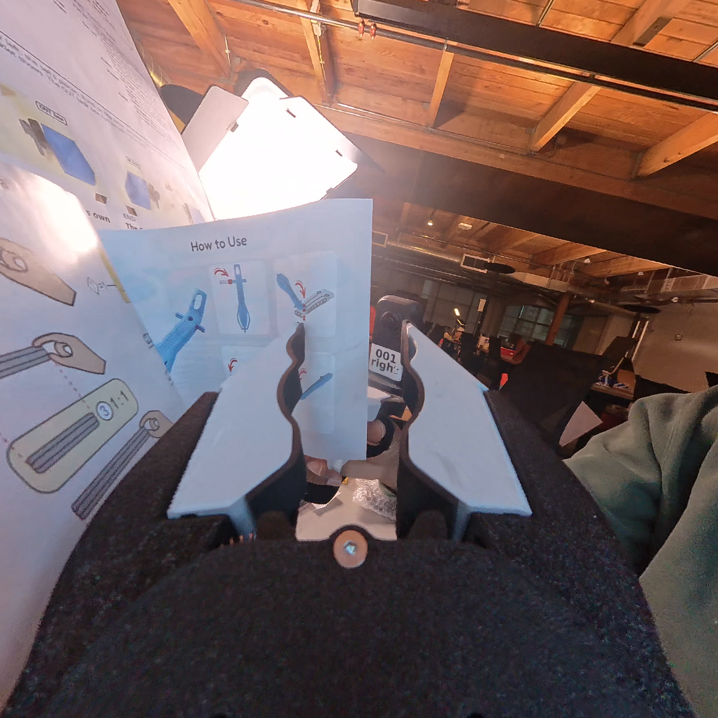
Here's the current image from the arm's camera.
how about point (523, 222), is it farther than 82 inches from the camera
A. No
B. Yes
B
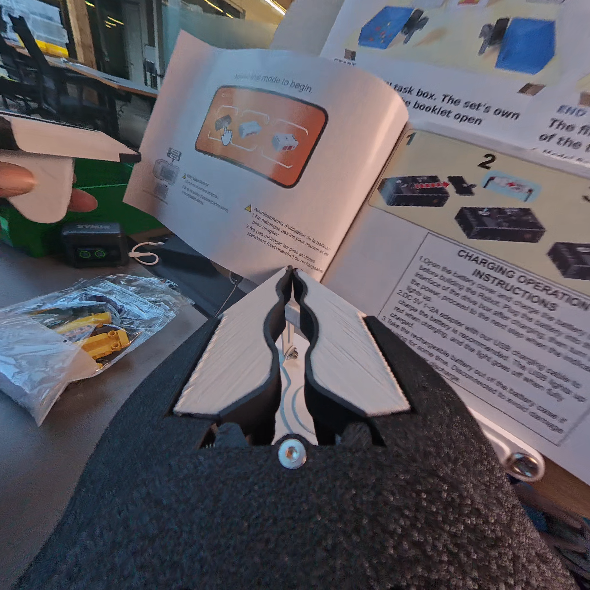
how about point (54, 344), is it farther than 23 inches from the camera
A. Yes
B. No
B
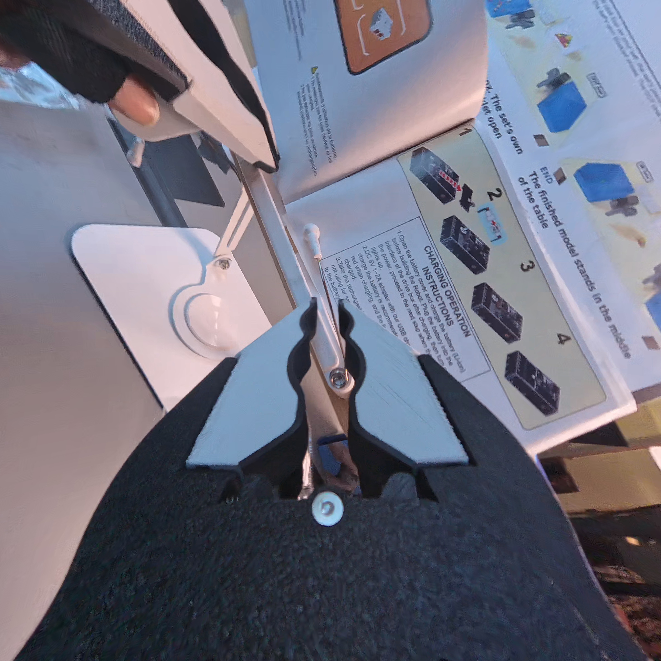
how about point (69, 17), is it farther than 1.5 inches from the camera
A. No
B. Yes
B
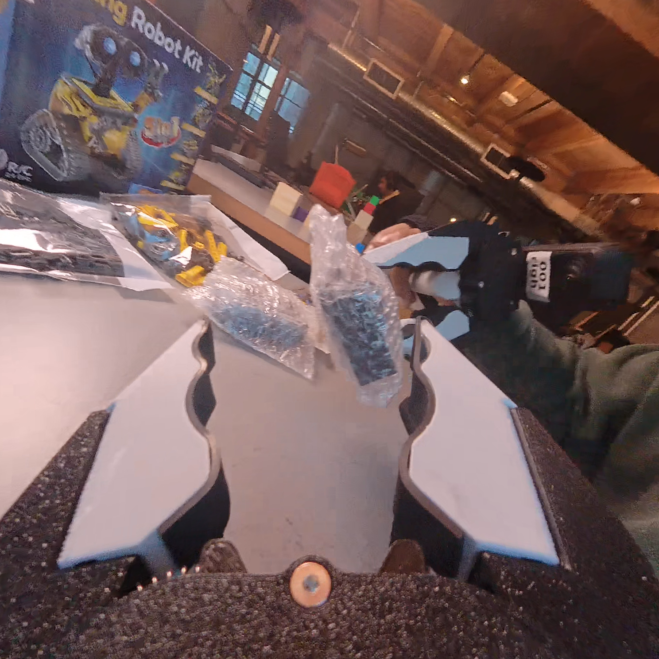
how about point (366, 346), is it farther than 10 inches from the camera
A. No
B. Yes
A
